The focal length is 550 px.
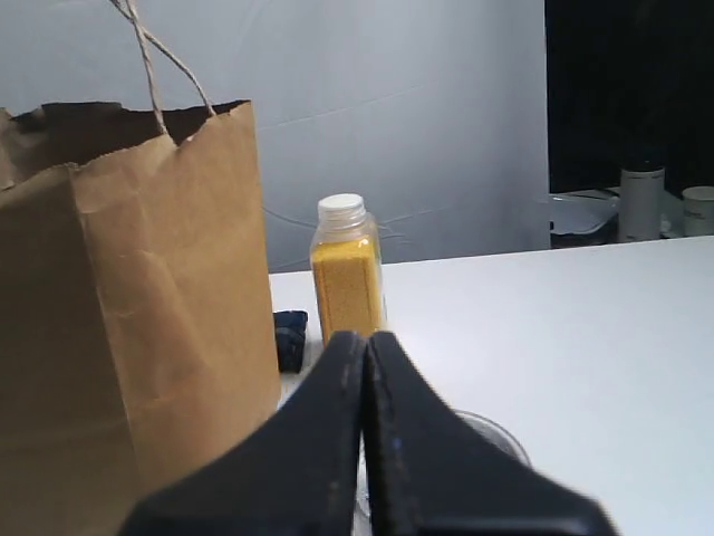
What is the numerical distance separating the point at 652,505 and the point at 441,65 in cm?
71.3

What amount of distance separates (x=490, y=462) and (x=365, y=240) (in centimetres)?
41.4

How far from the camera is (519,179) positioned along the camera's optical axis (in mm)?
944

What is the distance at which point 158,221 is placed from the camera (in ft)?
0.907

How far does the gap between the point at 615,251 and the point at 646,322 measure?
16.7cm

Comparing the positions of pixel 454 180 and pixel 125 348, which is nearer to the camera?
pixel 125 348

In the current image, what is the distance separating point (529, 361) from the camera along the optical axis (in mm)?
502

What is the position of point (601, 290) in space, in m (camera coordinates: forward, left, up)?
(0.607, -0.270, -0.050)

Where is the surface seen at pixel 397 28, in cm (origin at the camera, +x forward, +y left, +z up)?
(88.3, -6.6, 34.6)

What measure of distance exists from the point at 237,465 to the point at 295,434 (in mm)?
11

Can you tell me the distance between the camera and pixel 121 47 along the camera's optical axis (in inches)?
36.49

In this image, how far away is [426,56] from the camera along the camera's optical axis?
2.931ft

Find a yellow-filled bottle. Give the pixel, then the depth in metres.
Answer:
(345, 274), 0.468 metres

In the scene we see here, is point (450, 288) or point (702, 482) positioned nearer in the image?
point (702, 482)

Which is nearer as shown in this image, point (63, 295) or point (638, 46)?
point (63, 295)

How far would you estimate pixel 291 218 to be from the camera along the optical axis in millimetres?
1005

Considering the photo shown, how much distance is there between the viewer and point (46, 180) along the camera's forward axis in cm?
22.6

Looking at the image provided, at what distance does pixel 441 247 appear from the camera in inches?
39.75
